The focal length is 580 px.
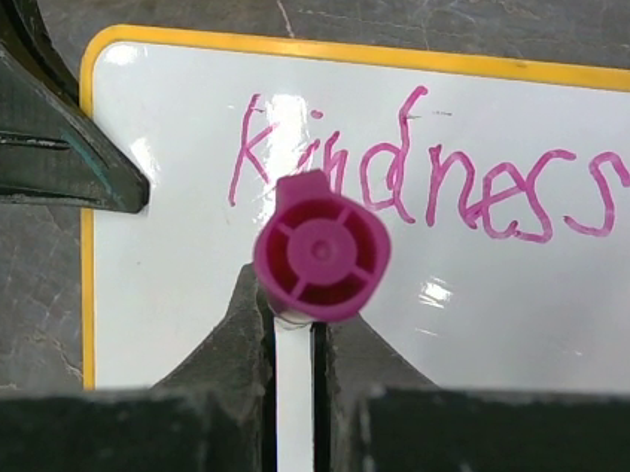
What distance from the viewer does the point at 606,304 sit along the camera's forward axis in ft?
0.568

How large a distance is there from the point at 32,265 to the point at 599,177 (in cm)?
33.9

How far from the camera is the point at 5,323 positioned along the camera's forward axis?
36.5 cm

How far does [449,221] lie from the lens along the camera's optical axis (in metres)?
0.185

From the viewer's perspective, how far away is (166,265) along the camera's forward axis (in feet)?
0.748

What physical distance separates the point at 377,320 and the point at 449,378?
30 mm

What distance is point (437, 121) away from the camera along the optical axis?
7.07 inches

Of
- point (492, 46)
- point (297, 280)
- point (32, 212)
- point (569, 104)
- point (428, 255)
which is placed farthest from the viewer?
point (32, 212)

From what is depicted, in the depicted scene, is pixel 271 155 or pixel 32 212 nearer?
pixel 271 155

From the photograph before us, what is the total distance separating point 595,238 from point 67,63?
40.0 centimetres

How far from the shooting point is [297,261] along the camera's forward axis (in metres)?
0.081

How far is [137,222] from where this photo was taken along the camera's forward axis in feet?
0.749

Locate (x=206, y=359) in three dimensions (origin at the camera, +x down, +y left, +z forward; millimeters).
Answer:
(19, 17, 93)

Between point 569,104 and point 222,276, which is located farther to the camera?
point 222,276

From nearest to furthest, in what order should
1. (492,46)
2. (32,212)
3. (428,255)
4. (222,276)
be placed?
1. (428,255)
2. (222,276)
3. (492,46)
4. (32,212)

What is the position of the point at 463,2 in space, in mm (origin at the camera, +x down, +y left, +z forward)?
(-143, -91, 350)

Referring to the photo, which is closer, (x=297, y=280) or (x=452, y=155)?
(x=297, y=280)

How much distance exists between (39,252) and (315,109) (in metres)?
0.262

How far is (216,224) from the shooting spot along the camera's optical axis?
0.216m

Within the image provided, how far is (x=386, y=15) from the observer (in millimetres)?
363

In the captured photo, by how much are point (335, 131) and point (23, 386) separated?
26.7 cm

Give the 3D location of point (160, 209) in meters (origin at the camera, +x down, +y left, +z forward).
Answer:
(-0.010, 0.060, 0.223)

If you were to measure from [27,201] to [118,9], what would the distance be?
270 millimetres
